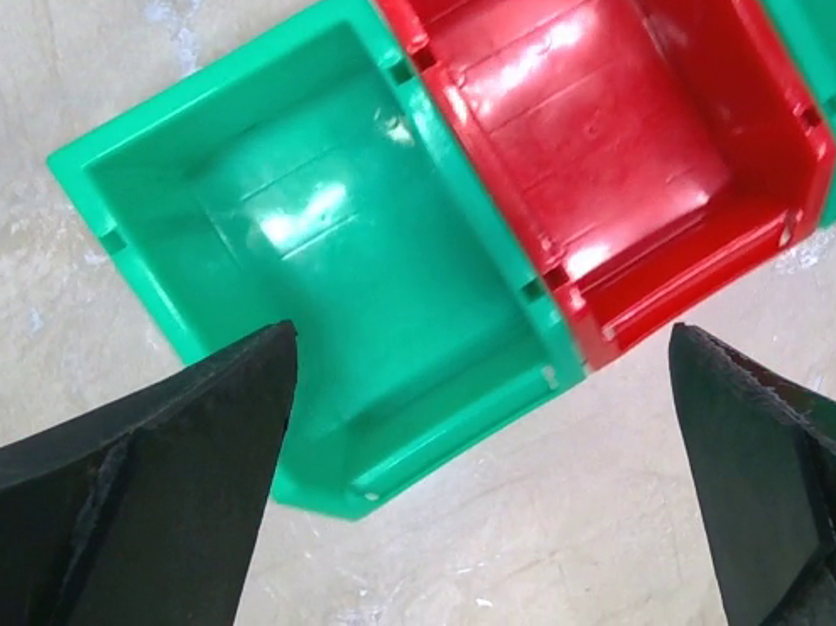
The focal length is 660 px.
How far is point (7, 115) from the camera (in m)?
0.282
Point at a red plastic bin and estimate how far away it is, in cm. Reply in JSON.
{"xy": [591, 39], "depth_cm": 30.6}
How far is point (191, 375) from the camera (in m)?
0.108
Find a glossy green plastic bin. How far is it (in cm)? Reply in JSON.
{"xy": [294, 186], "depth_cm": 29.6}
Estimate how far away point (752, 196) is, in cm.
30.3
